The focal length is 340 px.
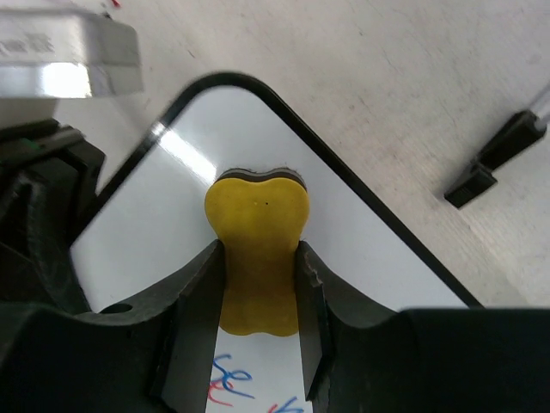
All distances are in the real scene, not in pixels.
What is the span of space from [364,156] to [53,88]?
0.666ft

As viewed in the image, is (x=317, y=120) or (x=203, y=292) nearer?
(x=203, y=292)

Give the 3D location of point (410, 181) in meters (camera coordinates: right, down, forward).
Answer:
(0.099, -0.022, 0.246)

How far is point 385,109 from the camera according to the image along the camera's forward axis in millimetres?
244

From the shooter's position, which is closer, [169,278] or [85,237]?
[169,278]

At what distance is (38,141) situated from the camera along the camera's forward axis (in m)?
0.140

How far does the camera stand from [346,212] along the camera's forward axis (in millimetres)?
148

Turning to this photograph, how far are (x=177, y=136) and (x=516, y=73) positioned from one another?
8.80 inches

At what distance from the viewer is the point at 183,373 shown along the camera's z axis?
0.083 meters

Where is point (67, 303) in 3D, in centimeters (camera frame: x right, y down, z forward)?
(-9.5, 4.2, 15.2)

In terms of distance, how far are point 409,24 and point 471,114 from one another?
76 mm

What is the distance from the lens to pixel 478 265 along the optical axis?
9.44 inches

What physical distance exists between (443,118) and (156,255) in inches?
8.21

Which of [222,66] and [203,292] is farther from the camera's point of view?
[222,66]

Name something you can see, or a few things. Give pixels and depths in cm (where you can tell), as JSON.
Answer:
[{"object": "yellow bone-shaped eraser", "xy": [256, 250], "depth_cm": 13.5}, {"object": "black wire stand", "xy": [498, 160]}]

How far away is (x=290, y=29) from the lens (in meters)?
0.256

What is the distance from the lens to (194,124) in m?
0.135

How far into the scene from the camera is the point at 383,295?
0.161 metres
